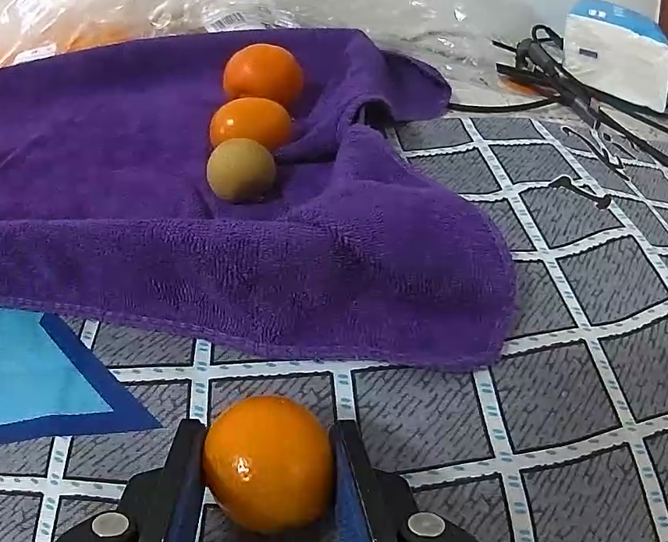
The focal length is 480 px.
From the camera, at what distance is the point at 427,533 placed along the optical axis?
7.3cm

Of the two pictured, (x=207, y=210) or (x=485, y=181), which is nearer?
(x=207, y=210)

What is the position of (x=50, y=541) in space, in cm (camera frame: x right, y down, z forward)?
(-7.4, 7.2, 9.7)

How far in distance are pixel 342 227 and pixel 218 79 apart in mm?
203

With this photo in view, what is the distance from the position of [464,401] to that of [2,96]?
37.5 cm

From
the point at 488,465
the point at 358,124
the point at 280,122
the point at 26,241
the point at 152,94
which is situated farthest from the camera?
the point at 152,94

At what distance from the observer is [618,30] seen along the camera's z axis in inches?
10.94

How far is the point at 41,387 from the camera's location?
13.4cm

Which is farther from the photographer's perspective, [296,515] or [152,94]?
[152,94]

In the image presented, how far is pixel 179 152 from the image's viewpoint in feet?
0.734

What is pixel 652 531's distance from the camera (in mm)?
97

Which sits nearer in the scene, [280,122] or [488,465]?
[488,465]

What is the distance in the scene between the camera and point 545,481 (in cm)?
11.2

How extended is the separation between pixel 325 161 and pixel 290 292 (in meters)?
0.087

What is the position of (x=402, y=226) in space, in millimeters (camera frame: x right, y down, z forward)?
(19, -12, 131)

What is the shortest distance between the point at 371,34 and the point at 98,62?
0.652 ft

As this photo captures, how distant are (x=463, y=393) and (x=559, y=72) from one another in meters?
0.278

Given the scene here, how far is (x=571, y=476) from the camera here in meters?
0.113

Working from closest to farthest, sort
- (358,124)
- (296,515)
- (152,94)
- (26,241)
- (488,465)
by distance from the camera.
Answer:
(296,515)
(488,465)
(26,241)
(358,124)
(152,94)

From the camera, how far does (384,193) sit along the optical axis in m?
0.136

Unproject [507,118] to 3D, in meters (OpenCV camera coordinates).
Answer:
(0.100, -0.087, 0.251)

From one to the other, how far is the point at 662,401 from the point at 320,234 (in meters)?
0.120

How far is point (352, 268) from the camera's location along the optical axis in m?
0.131
